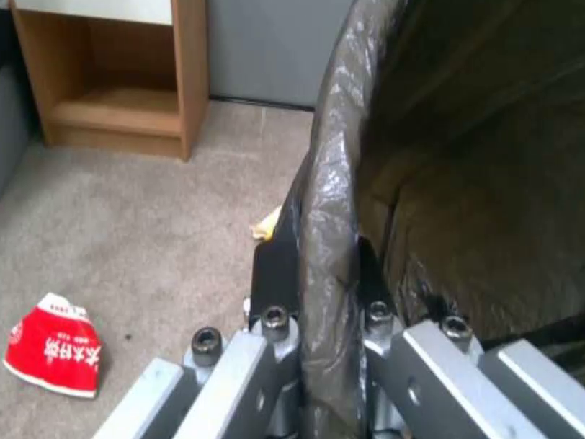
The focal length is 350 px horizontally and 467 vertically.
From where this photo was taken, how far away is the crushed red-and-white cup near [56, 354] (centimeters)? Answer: 53.4
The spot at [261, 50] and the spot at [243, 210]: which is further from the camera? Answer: spot at [261, 50]
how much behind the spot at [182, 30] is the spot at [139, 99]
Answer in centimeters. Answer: 21.0
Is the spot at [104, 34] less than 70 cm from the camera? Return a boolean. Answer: False
